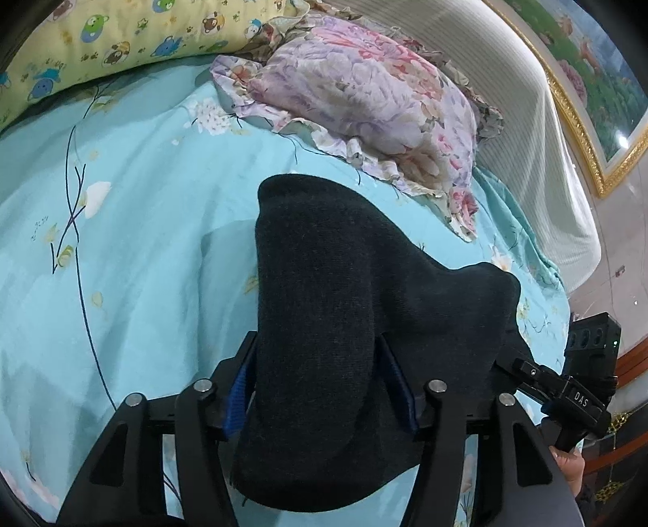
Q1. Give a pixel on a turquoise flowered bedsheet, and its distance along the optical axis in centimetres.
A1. (134, 227), 12 centimetres

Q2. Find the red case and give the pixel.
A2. Not in frame.

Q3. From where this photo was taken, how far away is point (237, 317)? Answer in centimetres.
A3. Approximately 14 centimetres.

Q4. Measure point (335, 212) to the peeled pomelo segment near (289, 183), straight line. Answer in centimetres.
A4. No peeled pomelo segment visible.

